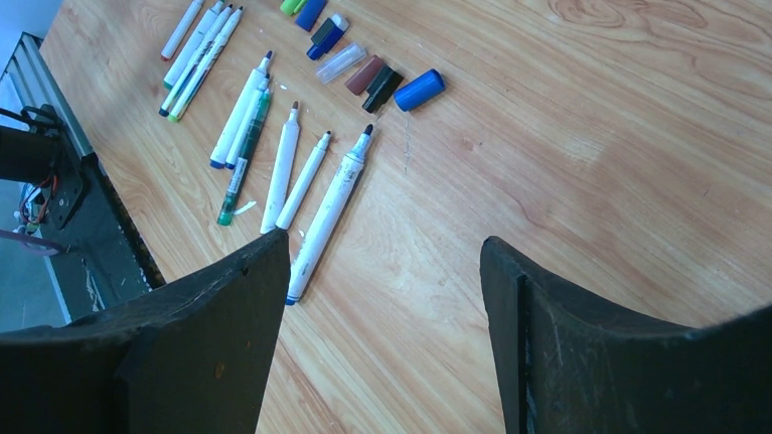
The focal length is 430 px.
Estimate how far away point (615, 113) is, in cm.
22.6
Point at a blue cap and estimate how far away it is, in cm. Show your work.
Pixel: (425, 87)
Edges: (397, 104), (441, 77)
Span in the image = √((441 − 397)² + (104 − 77)²) = 52 px
Real span ≈ 3.3 cm
Depth = focal length × real span ÷ span in the image = 430 × 3.3 ÷ 52 = 27.3 cm
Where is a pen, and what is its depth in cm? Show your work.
Pixel: (225, 214)
Edges: (222, 224), (268, 90)
Span in the image = √((268 − 222)² + (224 − 90)²) = 142 px
Real span ≈ 11.9 cm
Depth = focal length × real span ÷ span in the image = 430 × 11.9 ÷ 142 = 36.0 cm
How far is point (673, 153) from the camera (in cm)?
21.0
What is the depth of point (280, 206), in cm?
33.1
